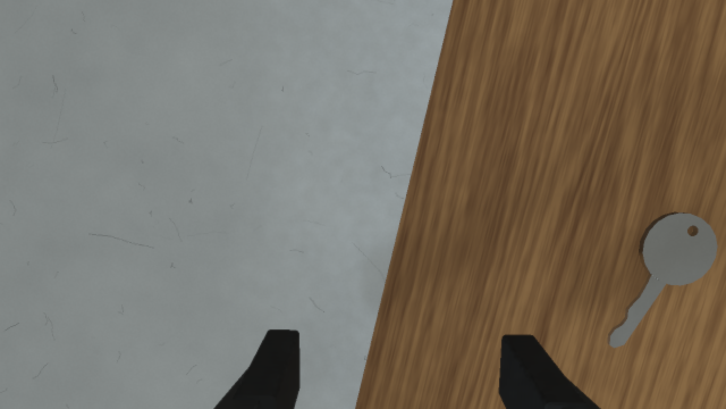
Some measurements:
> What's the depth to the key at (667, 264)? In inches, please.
Roughly 7.4 inches.
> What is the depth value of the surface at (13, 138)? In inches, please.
Roughly 7.4 inches.
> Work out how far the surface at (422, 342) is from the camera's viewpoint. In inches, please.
Roughly 7.7 inches.
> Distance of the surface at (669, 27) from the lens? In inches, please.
Roughly 7.1 inches.
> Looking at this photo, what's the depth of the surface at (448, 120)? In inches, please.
Roughly 7.3 inches.
